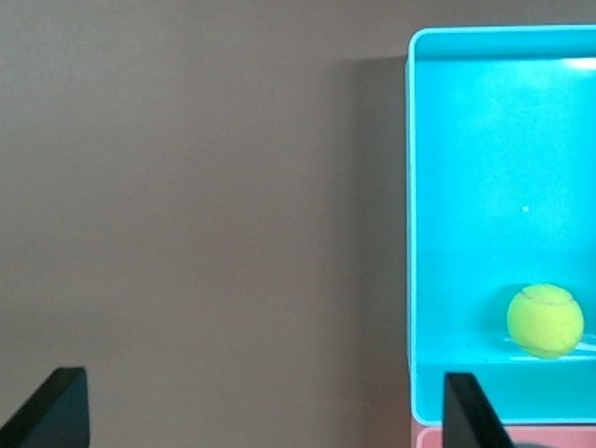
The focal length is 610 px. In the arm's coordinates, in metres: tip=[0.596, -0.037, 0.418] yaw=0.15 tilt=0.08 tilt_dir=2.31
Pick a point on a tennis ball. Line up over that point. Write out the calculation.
Tennis ball: at (545, 312)
Going straight down, the gripper lands at: (315, 206)
Error right in the picture: about 0.203 m
Error up in the picture: about -0.091 m
Picture right, in the arm's axes = (cos(yaw), sin(yaw)) = (cos(0.15), sin(0.15)) = (0.989, 0.149)
Picture up, in the arm's axes = (-sin(yaw), cos(yaw)) = (-0.149, 0.989)
Move = error right * picture right + error up * picture up = 0.203 * (0.989, 0.149) + (-0.091) * (-0.149, 0.989) = (0.214, -0.060) m
Target = tip + move = (0.596, -0.037) + (0.214, -0.060) = (0.810, -0.097) m
Distance to move = sqrt(0.214^2 + (-0.060)^2) = 0.222 m
Lined up already (within 0.02 m)? 0.222 >= 0.02, so no
